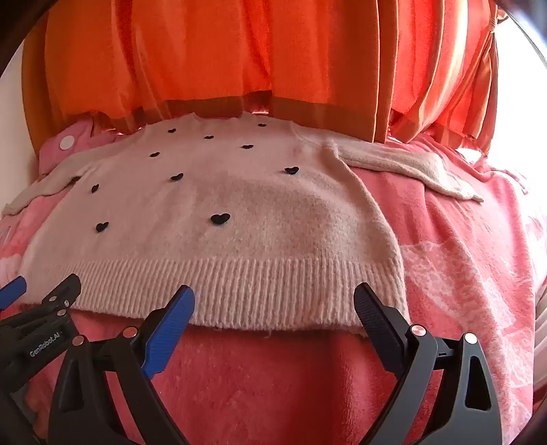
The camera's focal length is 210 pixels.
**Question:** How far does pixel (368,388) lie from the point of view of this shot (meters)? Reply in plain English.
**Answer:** Pixel (368,388) is at a depth of 0.108 meters.

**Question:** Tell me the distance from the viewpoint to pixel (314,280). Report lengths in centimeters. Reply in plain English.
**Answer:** The estimated depth of pixel (314,280) from the camera is 16.3 centimeters.

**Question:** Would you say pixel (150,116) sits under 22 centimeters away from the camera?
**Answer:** nope

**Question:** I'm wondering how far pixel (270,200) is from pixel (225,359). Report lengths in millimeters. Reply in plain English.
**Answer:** A straight line from pixel (225,359) to pixel (270,200) would be 170 millimeters long.

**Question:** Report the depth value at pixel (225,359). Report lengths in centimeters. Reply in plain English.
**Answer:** Looking through the camera, pixel (225,359) is about 13.3 centimeters away.

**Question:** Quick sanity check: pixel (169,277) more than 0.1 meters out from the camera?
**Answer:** yep

